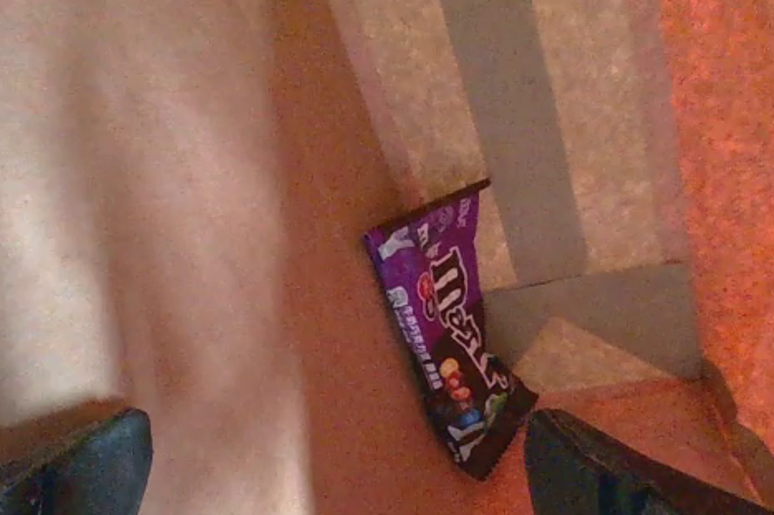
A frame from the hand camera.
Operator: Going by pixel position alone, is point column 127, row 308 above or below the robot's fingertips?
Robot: above
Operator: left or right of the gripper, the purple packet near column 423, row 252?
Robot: right
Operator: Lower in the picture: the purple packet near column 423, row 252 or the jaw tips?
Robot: the jaw tips
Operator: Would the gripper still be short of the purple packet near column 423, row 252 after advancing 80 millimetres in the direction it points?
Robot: yes
